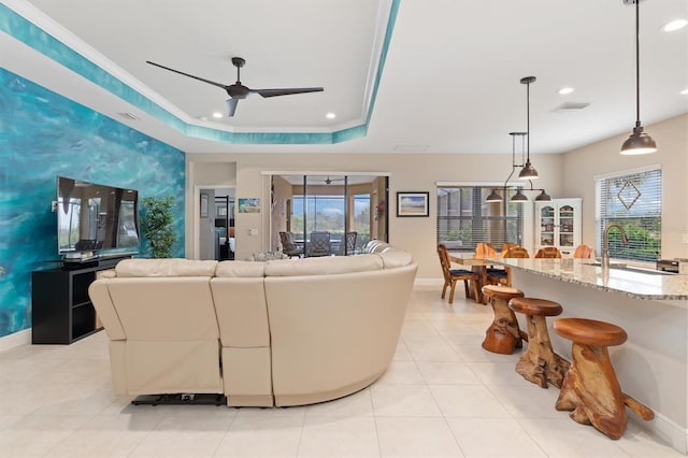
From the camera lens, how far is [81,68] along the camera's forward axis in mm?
3414

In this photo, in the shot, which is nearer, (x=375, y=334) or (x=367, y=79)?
(x=375, y=334)

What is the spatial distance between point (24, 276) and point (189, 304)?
290 centimetres

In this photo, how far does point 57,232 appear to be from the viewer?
3.66 metres

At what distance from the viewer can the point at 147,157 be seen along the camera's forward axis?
555 cm

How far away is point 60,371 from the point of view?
280cm

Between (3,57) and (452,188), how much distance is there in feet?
22.2

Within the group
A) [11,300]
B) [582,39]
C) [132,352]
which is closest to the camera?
[132,352]

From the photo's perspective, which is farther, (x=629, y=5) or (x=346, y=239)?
(x=346, y=239)

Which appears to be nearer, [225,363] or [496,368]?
[225,363]

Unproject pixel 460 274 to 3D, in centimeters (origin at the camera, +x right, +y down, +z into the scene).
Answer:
(192, 75, 530)

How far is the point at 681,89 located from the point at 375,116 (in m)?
3.43

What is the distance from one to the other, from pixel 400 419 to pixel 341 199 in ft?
17.6

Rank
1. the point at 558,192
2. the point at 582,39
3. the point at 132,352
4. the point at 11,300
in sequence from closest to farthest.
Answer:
the point at 132,352 < the point at 582,39 < the point at 11,300 < the point at 558,192

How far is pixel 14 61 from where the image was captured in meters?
3.09

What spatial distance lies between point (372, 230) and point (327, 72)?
3.96 metres

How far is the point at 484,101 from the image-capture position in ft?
13.1

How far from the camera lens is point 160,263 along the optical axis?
2.05 metres

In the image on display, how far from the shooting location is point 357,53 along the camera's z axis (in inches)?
136

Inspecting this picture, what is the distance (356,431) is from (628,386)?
1828 millimetres

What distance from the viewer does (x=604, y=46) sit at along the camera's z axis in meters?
2.76

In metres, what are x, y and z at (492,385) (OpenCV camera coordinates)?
(1.18, 1.24, 2.55)

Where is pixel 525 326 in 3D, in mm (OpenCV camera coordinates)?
(1964, 1055, 3490)
